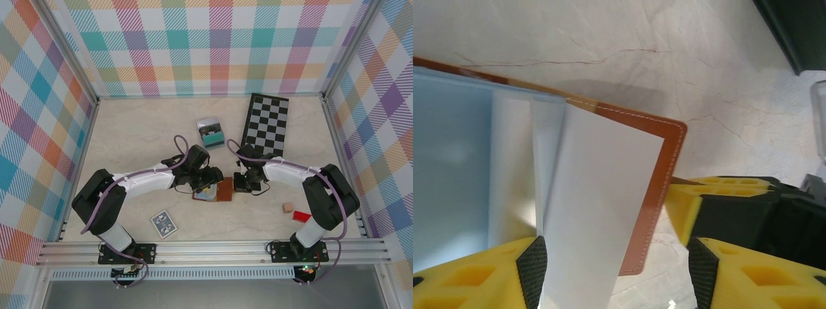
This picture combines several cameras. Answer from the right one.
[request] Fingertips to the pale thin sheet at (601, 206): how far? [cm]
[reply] approx. 2.3 cm
